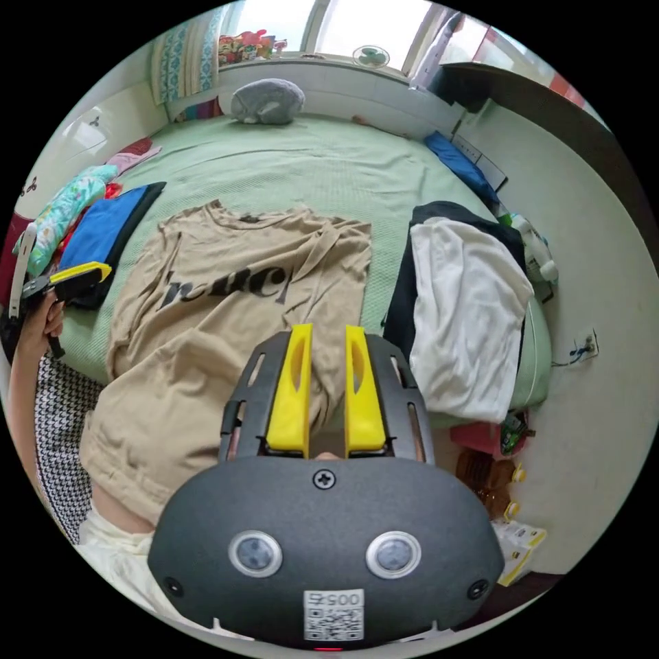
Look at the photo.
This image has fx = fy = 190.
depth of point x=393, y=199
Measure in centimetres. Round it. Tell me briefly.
40 cm.
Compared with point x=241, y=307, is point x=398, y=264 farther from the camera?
Yes.
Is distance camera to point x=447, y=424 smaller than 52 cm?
Yes.
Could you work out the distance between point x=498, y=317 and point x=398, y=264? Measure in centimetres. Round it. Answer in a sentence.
I'd say 20 cm.
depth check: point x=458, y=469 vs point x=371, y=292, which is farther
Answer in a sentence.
Point x=458, y=469 lies farther out.
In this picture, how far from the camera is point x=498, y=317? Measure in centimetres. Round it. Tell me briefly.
Estimated at 23 cm.
